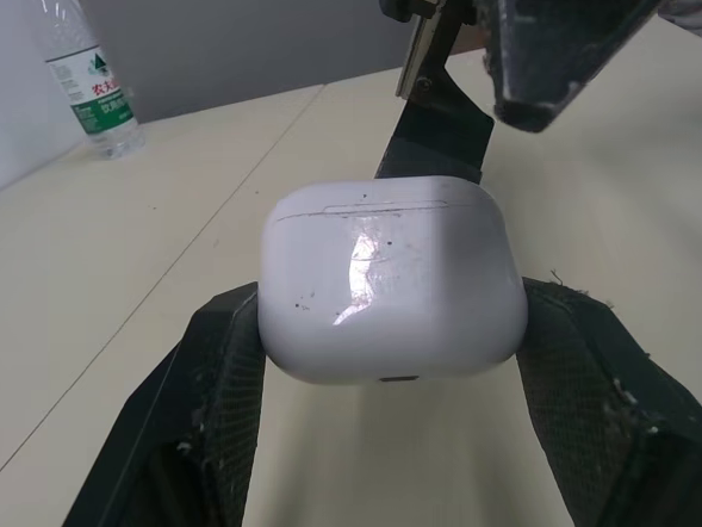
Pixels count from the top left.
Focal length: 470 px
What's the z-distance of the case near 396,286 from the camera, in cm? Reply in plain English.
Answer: The range from the camera to the case near 396,286 is 8.1 cm.
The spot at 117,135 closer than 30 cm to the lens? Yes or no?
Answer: No
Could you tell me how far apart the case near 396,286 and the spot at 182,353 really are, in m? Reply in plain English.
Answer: The direct distance between the case near 396,286 and the spot at 182,353 works out to 0.036 m.
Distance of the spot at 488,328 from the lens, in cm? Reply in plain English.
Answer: The spot at 488,328 appears at a camera distance of 8.0 cm.
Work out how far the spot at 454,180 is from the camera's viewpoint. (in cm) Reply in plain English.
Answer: The spot at 454,180 has a depth from the camera of 9.5 cm.
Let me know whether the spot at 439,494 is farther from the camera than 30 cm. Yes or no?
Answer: No
